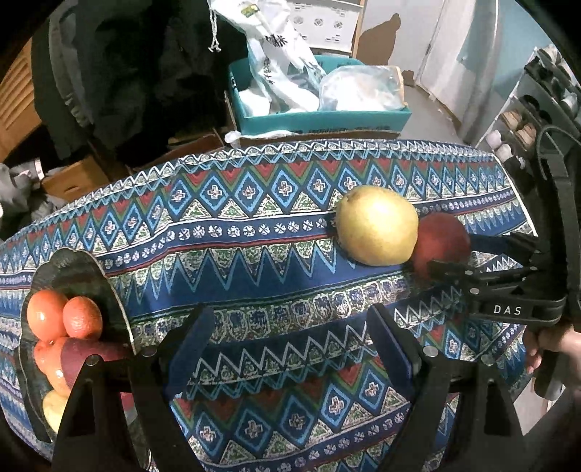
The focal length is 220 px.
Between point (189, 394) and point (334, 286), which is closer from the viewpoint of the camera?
point (189, 394)

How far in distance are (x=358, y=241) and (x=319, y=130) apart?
27.0 centimetres

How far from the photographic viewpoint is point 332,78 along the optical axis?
336 millimetres

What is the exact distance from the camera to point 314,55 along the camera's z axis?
411 millimetres

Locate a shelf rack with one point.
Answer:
[534,120]

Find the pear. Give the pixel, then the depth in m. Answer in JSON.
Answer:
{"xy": [378, 225], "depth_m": 0.157}

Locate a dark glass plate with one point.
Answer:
[78, 269]

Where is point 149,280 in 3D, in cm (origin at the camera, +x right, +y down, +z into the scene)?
(-12.7, 3.2, 17.3)

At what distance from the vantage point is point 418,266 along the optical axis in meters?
0.188

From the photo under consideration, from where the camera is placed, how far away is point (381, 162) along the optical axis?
241 millimetres

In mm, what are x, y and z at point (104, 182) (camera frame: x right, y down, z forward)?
(-605, -206, 523)

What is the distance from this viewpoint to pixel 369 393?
154 millimetres

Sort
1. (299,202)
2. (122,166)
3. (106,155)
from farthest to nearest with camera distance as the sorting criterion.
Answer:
(122,166)
(106,155)
(299,202)

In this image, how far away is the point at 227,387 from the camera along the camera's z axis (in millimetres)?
132

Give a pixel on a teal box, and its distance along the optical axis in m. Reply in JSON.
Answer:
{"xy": [320, 120], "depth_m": 0.331}

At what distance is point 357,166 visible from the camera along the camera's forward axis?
0.780 feet

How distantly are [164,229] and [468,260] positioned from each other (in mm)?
294

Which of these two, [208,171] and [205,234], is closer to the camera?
[205,234]

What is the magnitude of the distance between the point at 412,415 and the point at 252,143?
38.4 cm

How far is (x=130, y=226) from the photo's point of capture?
198 mm

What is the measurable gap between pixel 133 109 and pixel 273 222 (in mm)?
384
